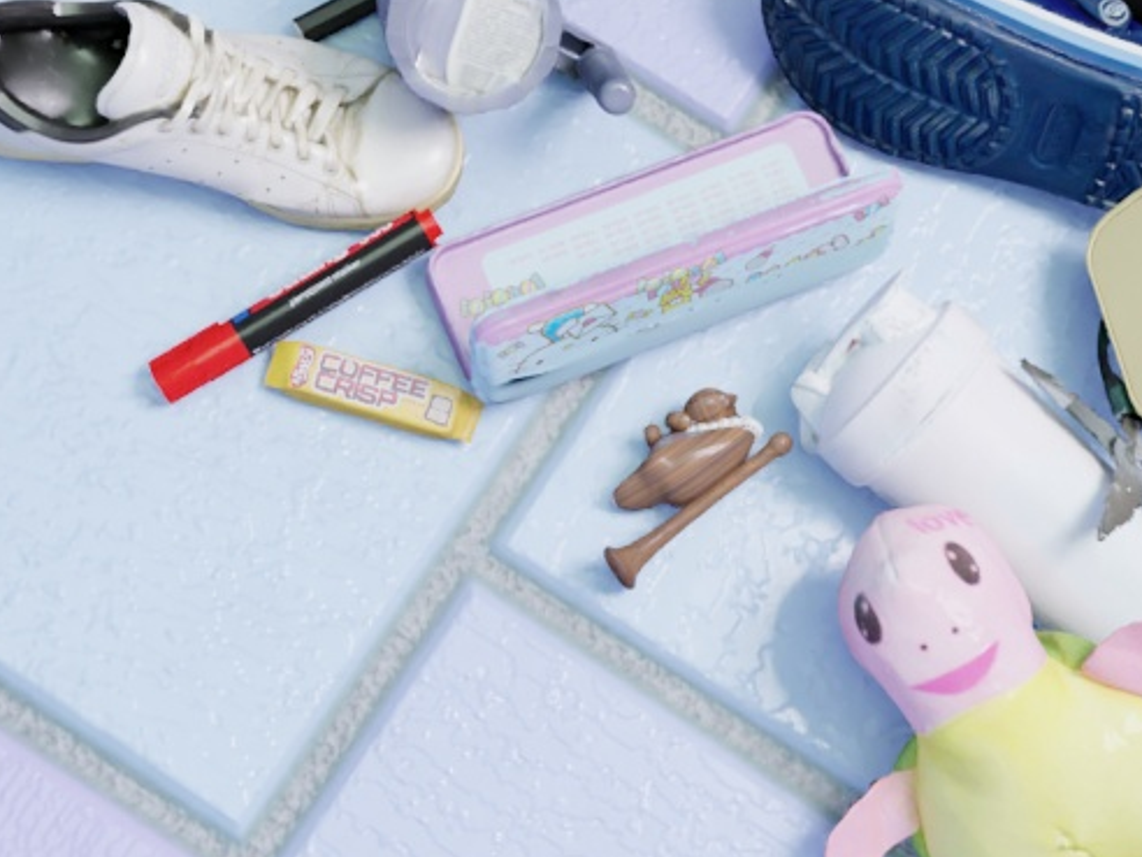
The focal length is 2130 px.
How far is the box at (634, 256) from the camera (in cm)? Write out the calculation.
Edges: (448, 334), (893, 169)
Actual span ~ 21.8 cm
Span in the image = sqrt((893 - 448)**2 + (334 - 169)**2) = 475 px
Depth = focal length * actual span / span in the image = 2130 * 21.8 / 475 = 97.8 cm
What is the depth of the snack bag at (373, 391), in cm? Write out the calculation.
Edges: (267, 361), (476, 421)
Actual span ~ 10.0 cm
Span in the image = sqrt((476 - 267)**2 + (421 - 361)**2) = 217 px
Depth = focal length * actual span / span in the image = 2130 * 10.0 / 217 = 98.2 cm
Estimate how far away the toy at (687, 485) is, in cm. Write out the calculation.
Edges: (616, 581), (787, 432)
Actual span ~ 10.4 cm
Span in the image = sqrt((787 - 616)**2 + (581 - 432)**2) = 227 px
Depth = focal length * actual span / span in the image = 2130 * 10.4 / 227 = 97.6 cm
